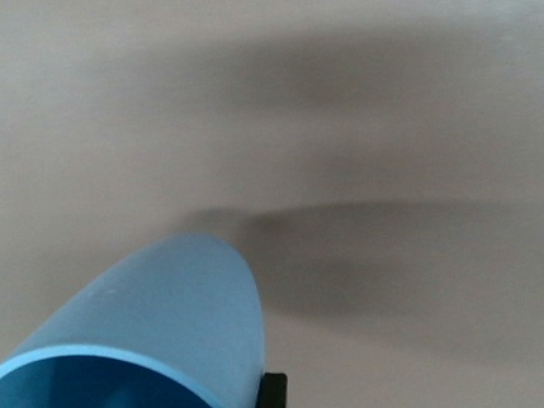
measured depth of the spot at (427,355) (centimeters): 23.6
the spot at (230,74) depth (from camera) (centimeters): 22.3
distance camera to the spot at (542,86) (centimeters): 18.7
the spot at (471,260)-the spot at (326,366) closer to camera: spot at (471,260)
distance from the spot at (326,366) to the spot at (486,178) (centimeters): 12.6
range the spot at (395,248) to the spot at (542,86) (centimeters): 9.0
